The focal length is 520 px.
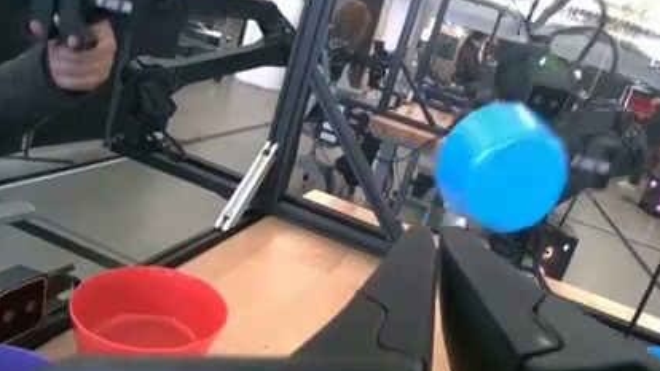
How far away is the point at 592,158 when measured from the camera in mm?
532

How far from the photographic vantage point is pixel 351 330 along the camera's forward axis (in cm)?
6.4

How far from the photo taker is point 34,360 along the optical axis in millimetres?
367

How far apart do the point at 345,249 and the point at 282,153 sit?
0.18 metres

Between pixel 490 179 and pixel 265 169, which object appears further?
pixel 265 169

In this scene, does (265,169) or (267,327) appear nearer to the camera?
(267,327)

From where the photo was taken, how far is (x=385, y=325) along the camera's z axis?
0.07 m

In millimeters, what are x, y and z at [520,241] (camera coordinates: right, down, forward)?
(262, 77, 694)

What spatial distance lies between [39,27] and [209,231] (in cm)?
33.0

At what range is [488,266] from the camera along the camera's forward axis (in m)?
0.08

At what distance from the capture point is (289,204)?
0.86 m

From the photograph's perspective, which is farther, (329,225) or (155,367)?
(329,225)

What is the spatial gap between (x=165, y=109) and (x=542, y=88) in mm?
619

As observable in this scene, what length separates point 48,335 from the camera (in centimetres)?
46.0

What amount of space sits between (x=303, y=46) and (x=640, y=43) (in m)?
4.35

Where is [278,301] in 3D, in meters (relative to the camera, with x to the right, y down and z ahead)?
(-0.058, 0.133, 0.606)

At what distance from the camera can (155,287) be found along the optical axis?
500mm
